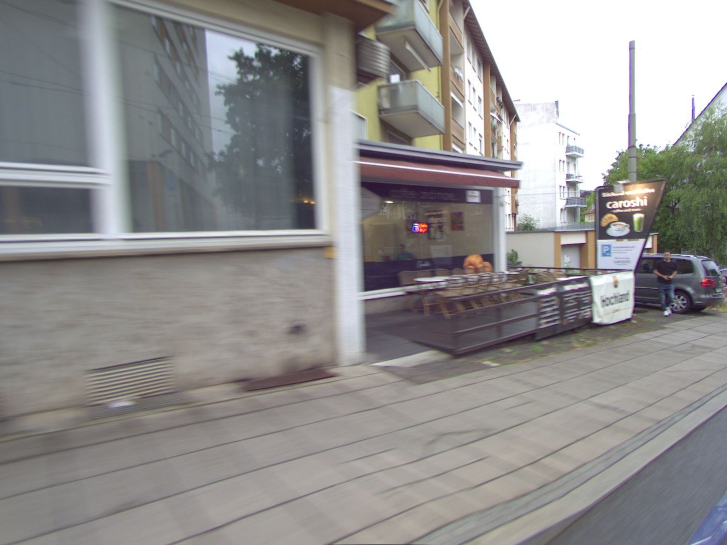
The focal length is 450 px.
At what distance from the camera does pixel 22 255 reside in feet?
13.0

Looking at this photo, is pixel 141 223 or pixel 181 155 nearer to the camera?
pixel 141 223

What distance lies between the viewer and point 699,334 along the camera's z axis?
9.05 metres

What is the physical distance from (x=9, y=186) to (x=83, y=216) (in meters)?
0.65

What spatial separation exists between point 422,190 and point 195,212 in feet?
20.5

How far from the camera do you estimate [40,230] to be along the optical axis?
169 inches

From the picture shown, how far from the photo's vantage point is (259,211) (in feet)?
18.4

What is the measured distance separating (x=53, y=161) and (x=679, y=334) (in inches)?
418

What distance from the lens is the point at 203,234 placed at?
5.09m

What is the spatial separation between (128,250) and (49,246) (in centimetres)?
61

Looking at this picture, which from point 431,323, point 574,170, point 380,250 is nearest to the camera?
point 431,323

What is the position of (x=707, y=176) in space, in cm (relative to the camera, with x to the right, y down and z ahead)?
(2476, -664, 3148)

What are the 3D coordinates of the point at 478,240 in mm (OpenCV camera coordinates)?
(3259, -864, 12587)

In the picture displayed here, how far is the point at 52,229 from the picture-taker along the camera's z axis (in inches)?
172

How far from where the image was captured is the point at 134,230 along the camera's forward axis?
461 centimetres

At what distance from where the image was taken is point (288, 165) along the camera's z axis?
20.9 feet

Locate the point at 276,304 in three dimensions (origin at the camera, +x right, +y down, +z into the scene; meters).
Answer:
(-1.00, 0.36, 5.26)

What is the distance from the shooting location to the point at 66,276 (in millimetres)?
4032

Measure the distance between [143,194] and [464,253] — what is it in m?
9.80

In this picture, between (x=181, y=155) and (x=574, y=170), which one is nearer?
(x=181, y=155)

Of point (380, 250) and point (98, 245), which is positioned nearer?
point (98, 245)

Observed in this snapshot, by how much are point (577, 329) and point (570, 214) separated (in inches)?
2404

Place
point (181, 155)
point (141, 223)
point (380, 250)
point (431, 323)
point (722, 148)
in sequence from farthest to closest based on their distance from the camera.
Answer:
1. point (722, 148)
2. point (380, 250)
3. point (431, 323)
4. point (181, 155)
5. point (141, 223)
